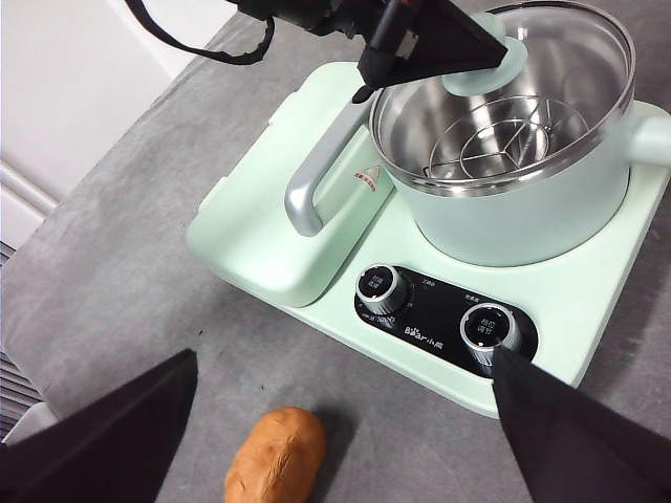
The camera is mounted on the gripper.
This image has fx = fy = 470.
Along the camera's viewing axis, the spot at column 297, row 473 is 33 centimetres out.
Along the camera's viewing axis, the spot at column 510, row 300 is 31 centimetres out.
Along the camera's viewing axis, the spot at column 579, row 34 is 29 centimetres out.
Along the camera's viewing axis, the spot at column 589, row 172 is 26 centimetres out.
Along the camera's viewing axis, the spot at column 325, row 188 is 38 centimetres out.
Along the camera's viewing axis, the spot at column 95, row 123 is 141 centimetres out.
